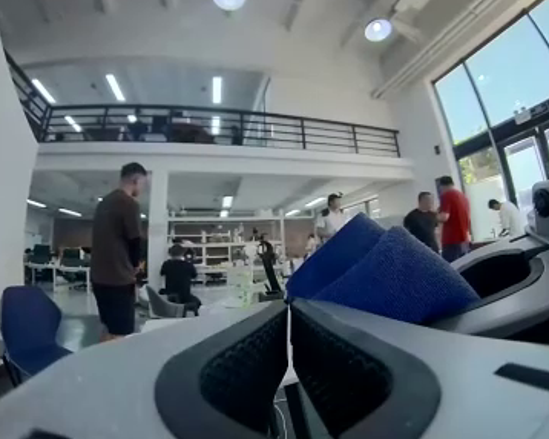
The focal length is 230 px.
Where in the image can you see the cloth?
(385, 272)

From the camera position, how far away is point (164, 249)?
341.9 cm

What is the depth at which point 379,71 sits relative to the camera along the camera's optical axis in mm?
5231

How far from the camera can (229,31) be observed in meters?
4.134

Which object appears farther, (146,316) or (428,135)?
(428,135)

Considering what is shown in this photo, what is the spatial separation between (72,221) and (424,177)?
416.07 inches

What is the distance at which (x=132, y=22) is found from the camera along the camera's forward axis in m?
3.542

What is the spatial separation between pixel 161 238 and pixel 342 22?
232.30 inches

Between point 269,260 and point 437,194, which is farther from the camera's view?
point 437,194

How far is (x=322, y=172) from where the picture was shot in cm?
423.8

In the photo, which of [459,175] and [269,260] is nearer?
[269,260]

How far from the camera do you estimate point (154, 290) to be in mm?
1859

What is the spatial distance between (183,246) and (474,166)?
543.2cm

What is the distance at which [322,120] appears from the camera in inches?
179.79

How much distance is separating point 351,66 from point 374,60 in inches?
38.24

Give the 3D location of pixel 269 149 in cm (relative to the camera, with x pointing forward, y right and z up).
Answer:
(393.7, -9.8, 122.0)

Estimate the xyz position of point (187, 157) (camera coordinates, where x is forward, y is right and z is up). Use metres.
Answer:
(3.628, -1.445, 1.003)

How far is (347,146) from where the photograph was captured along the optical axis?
4.767 m
